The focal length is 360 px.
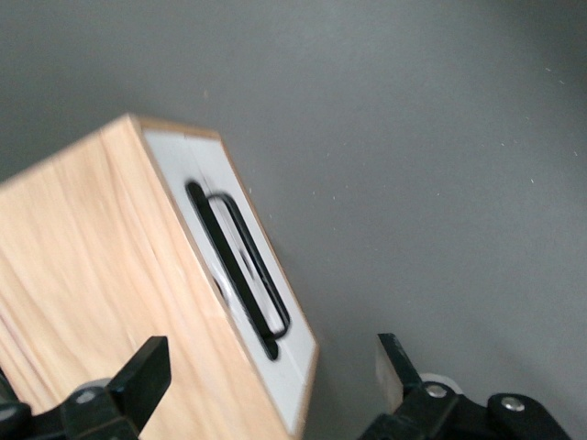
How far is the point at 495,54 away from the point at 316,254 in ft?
1.115

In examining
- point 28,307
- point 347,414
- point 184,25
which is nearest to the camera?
point 28,307

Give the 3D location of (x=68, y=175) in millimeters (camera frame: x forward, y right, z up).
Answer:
(319, -207, 44)

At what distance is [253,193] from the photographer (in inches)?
20.14

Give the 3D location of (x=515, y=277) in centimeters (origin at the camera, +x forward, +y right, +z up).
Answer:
(47.3, 29.4, -7.2)

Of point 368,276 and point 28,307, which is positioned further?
point 368,276

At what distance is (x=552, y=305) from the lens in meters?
0.471

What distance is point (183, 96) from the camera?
0.503 metres

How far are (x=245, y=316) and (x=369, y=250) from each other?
219mm

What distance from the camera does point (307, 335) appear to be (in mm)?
512

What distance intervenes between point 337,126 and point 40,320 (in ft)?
1.327

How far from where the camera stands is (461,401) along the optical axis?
103 mm

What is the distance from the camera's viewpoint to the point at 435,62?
0.442 metres

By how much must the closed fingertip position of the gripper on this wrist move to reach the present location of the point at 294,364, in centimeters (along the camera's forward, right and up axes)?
(25.7, 0.9, -10.5)

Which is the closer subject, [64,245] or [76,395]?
[76,395]

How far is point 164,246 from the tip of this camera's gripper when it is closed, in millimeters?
188

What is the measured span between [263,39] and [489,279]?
442mm

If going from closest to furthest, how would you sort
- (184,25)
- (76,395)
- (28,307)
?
(76,395)
(28,307)
(184,25)

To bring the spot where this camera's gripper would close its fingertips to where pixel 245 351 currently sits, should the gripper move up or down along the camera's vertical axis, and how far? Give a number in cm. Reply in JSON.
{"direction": "down", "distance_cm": 5.5}

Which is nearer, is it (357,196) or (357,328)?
(357,196)

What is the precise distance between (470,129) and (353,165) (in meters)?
0.153

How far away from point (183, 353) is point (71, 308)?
0.121 meters

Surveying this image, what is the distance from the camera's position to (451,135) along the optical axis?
454 millimetres

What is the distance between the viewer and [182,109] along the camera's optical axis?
1.661 feet

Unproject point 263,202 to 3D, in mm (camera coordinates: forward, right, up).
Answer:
(511, -47, 31)

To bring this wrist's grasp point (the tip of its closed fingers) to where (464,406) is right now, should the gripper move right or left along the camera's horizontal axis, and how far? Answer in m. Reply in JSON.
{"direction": "right", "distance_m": 0.059}

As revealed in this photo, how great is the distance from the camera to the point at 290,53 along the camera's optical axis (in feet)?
1.537
